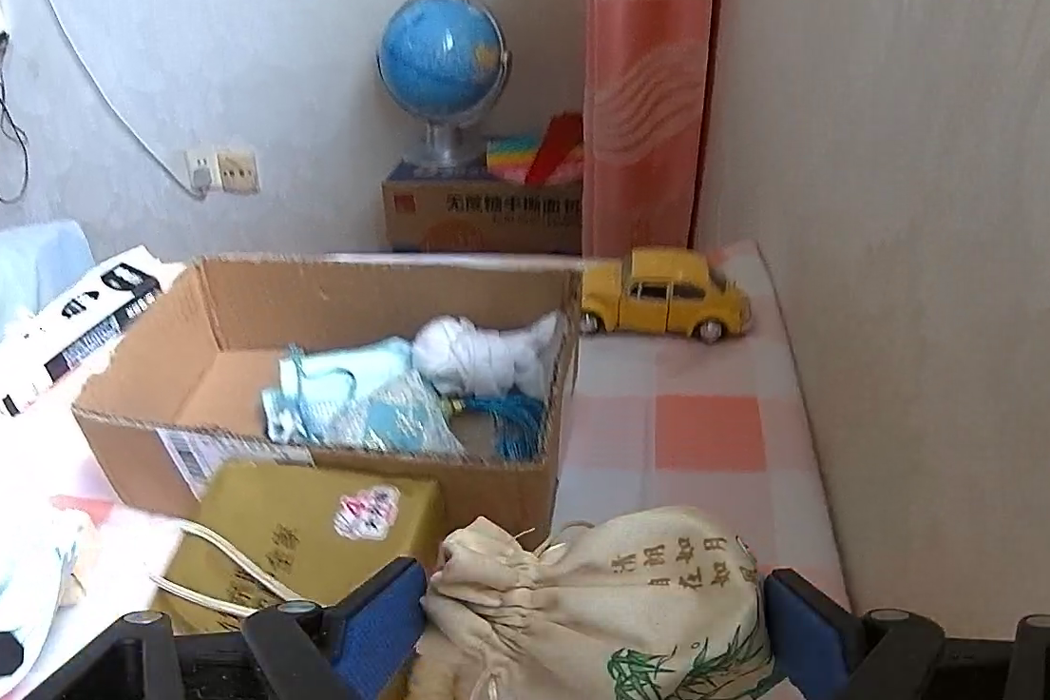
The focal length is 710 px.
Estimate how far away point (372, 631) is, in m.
0.106
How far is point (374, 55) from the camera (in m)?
1.116
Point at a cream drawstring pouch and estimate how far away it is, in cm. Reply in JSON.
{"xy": [607, 646], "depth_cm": 12.7}
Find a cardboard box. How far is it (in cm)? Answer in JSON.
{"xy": [174, 405], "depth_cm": 34.6}
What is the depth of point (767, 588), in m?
0.133
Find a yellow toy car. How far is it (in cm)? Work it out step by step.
Location: (659, 289)
Edge pixels: (664, 332), (670, 248)
Apparent span = √((670 - 664)² + (332 - 248)²) = 84 px
Actual span ≈ 5.1 cm
Distance = focal length · actual span / apparent span = 710 · 5.1 / 84 = 43.1 cm
